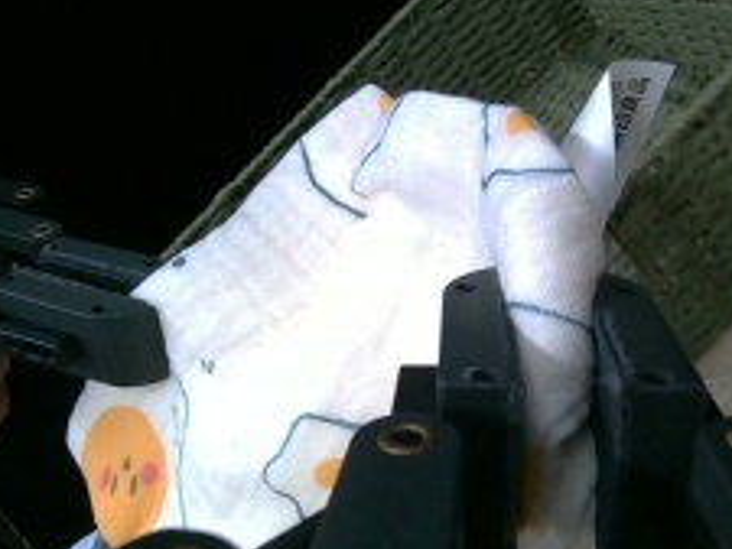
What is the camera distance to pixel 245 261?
0.569ft

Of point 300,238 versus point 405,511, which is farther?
point 300,238

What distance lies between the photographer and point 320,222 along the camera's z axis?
0.166m

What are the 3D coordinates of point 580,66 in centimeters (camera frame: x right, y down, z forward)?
(15.8, -15.4, 50.4)

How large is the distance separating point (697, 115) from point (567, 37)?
0.278 meters

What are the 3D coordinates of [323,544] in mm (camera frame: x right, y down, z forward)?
(-3, 22, 58)

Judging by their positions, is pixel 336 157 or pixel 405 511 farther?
pixel 336 157

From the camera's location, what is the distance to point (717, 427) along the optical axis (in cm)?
6.9

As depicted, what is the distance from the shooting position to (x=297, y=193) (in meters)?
0.172

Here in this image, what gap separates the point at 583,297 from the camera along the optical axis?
9.5 cm

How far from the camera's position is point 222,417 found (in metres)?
0.155

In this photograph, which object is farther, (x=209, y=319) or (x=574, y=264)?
(x=209, y=319)

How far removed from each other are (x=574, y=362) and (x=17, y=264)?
16.8 cm

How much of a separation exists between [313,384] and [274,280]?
0.038 m

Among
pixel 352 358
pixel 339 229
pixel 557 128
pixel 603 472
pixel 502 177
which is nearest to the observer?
pixel 603 472

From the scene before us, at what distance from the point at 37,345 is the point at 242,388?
0.190ft

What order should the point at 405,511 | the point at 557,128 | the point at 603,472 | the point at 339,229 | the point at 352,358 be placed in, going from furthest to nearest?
the point at 557,128 → the point at 339,229 → the point at 352,358 → the point at 603,472 → the point at 405,511

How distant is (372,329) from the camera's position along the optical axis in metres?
0.135

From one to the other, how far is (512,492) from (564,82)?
474 mm

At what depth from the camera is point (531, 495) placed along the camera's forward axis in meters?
0.087

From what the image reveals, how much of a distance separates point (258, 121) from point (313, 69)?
114 millimetres

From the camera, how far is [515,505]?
0.079m

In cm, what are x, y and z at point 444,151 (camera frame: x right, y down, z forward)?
(1.5, -2.3, 13.3)
